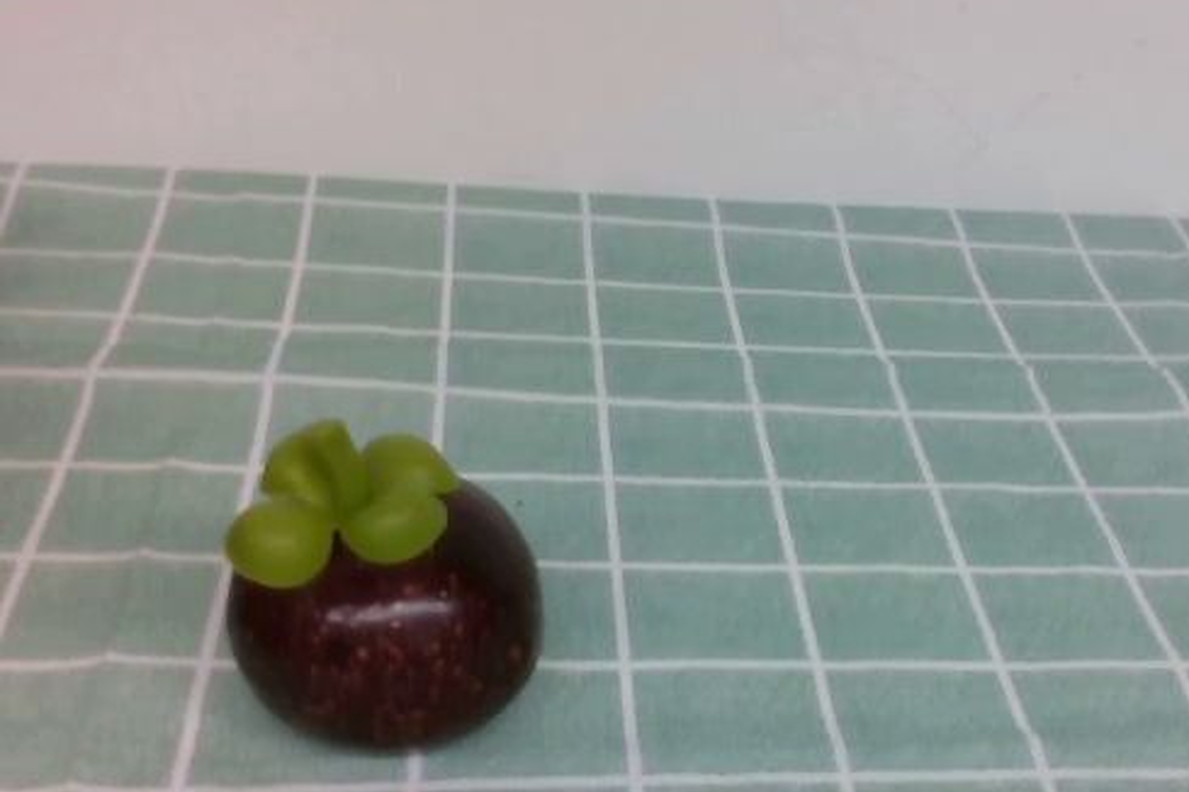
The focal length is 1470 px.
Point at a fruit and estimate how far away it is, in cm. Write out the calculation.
Position in the image: (385, 581)
Endpoints: (384, 438), (384, 747)
Size in pixels = 747 − 438 = 309 px
Actual size ≈ 6.9 cm
Depth = focal length × actual size / size in pixels = 1470 × 6.9 / 309 = 32.8 cm
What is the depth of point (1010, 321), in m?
0.540
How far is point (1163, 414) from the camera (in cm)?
50.2
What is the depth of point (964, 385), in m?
0.501
